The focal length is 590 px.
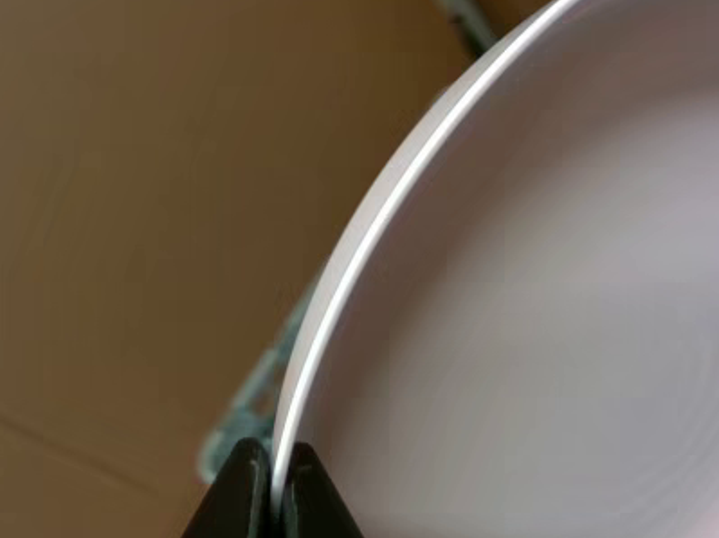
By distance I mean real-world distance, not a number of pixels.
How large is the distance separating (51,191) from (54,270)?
0.239ft

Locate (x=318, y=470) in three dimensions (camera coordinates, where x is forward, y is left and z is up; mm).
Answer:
(81, 6, -28)

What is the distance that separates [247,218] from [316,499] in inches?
22.00

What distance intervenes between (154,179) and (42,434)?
272 mm

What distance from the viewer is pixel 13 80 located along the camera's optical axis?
440mm

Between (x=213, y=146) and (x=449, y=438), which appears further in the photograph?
(x=213, y=146)

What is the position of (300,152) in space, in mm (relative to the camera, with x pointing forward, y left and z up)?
(632, 66, 127)

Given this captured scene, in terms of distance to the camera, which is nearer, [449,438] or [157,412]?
[449,438]

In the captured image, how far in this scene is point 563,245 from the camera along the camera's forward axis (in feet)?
0.422

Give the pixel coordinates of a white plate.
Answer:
(599, 295)

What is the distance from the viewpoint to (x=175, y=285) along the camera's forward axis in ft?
1.905

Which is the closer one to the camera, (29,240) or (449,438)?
(449,438)

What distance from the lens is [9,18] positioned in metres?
0.427

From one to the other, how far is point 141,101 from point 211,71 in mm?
76

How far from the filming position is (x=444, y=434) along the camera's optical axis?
128mm

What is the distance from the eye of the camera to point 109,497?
0.595 meters

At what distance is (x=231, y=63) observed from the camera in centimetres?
55.4

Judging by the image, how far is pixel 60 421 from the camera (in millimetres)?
541
